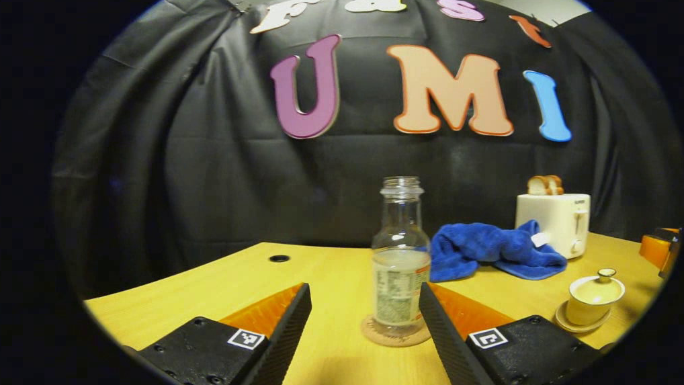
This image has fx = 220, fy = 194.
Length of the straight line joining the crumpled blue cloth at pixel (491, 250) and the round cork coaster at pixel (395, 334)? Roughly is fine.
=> 258 mm
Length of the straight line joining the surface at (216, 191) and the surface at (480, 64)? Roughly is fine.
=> 913 mm
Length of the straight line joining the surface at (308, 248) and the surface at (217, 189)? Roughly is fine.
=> 352 mm
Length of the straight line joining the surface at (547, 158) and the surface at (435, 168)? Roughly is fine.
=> 405 mm
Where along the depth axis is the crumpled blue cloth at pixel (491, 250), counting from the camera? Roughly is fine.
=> That's 306 mm.
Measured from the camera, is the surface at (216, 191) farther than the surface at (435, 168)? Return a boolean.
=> true
